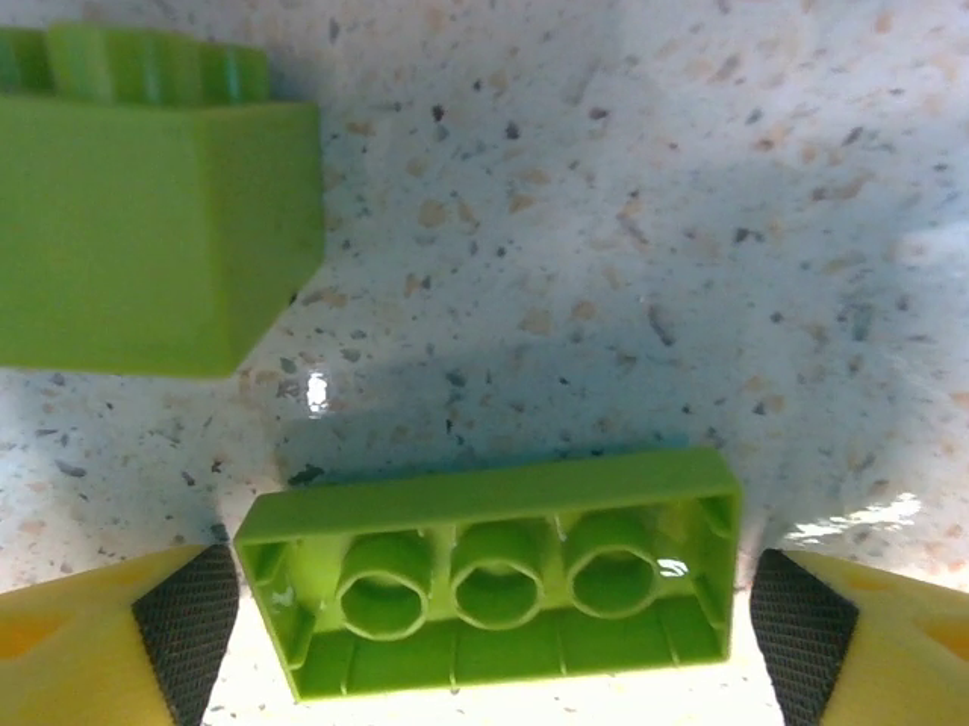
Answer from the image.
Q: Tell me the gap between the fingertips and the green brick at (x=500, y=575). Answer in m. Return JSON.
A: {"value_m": 0.010}
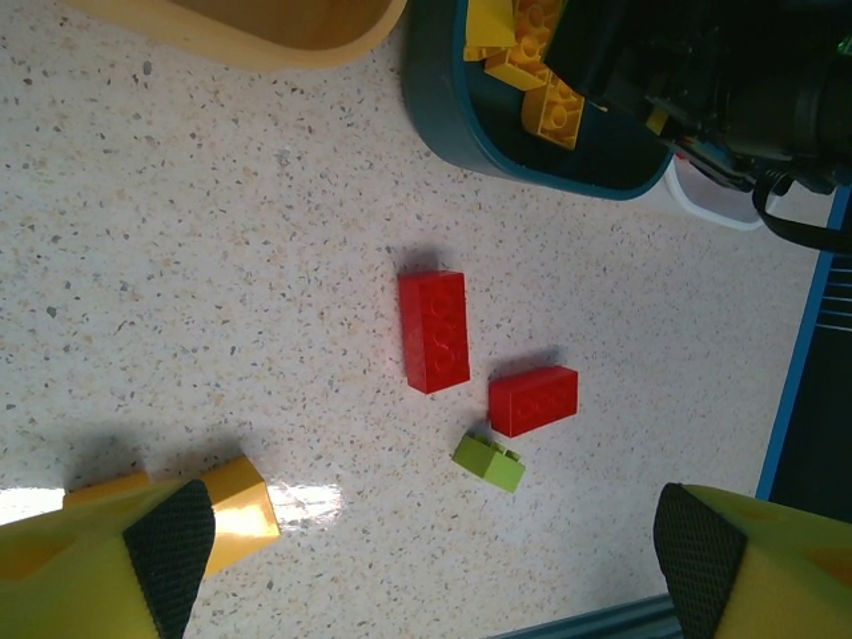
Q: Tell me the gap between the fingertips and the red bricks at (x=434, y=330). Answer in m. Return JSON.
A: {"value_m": 0.192}
